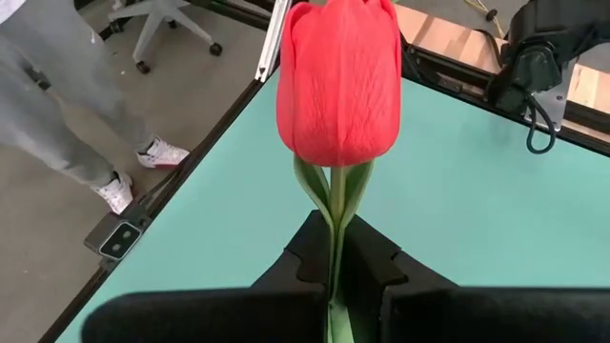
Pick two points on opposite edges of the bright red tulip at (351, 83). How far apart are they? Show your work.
Physical size ≈ 3.3 cm
Opposite edges: (279, 83), (399, 83)
Apparent size = 399 - 279 = 120 px
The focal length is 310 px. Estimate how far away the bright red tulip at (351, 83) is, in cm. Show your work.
Distance from the camera = focal length × physical size / apparent size = 310 × 3.3 / 120 = 8.5 cm
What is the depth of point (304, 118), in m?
0.083
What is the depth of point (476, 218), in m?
0.412
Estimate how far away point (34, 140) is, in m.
0.802
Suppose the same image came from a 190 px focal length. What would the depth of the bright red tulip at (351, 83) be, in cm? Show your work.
Distance from the camera = focal length × physical size / apparent size = 190 × 3.3 / 120 = 5.2 cm
